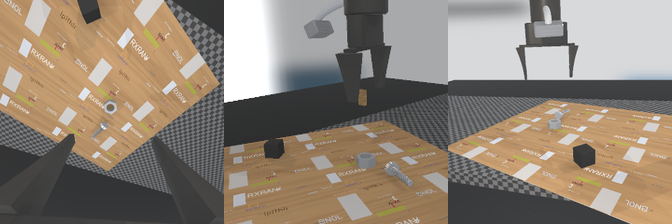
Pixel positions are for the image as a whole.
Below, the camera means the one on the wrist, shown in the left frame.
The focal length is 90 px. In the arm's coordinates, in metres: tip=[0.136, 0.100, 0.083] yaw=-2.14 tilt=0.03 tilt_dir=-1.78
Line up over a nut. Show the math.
Nut: pixel (109, 110)
Where the gripper would land: (112, 106)
Offset right in the picture ≈ -0.010 m
Offset up in the picture ≈ -0.006 m
Picture right, in the arm's axes = (cos(yaw), sin(yaw)) = (cos(-2.14), sin(-2.14)) = (-0.539, -0.842)
Picture up, in the arm's axes = (-sin(yaw), cos(yaw)) = (0.842, -0.539)
Move = offset right × picture right + offset up × picture up = -0.010 × (-0.539, -0.842) + (-0.006) × (0.842, -0.539) = (0.000, 0.012) m
New position = tip + move = (0.136, 0.100) + (0.000, 0.012) = (0.136, 0.112) m
Length of the move = √(0.000² + 0.012²) = 0.012 m
Lined up before the move (within 0.02 m)? 0.012 < 0.02, so yes
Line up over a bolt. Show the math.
Bolt: pixel (103, 126)
Where the gripper would land: (112, 106)
Offset right in the picture ≈ -0.026 m
Offset up in the picture ≈ -0.050 m
Picture right, in the arm's axes = (cos(yaw), sin(yaw)) = (cos(-2.14), sin(-2.14)) = (-0.539, -0.842)
Picture up, in the arm's axes = (-sin(yaw), cos(yaw)) = (0.842, -0.539)
Move = offset right × picture right + offset up × picture up = -0.026 × (-0.539, -0.842) + (-0.050) × (0.842, -0.539) = (-0.028, 0.049) m
New position = tip + move = (0.136, 0.100) + (-0.028, 0.049) = (0.108, 0.149) m
Length of the move = √((-0.028)² + 0.049²) = 0.056 m
Lined up before the move (within 0.02 m)? 0.056 ≥ 0.02, so no
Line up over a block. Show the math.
Block: pixel (89, 10)
Where the gripper would land: (112, 106)
Offset right in the picture ≈ -0.042 m
Offset up in the picture ≈ 0.179 m
Picture right, in the arm's axes = (cos(yaw), sin(yaw)) = (cos(-2.14), sin(-2.14)) = (-0.539, -0.842)
Picture up, in the arm's axes = (-sin(yaw), cos(yaw)) = (0.842, -0.539)
Move = offset right × picture right + offset up × picture up = -0.042 × (-0.539, -0.842) + 0.179 × (0.842, -0.539) = (0.173, -0.061) m
New position = tip + move = (0.136, 0.100) + (0.173, -0.061) = (0.309, 0.039) m
Length of the move = √(0.173² + (-0.061)²) = 0.183 m
Lined up before the move (within 0.02 m)? 0.183 ≥ 0.02, so no
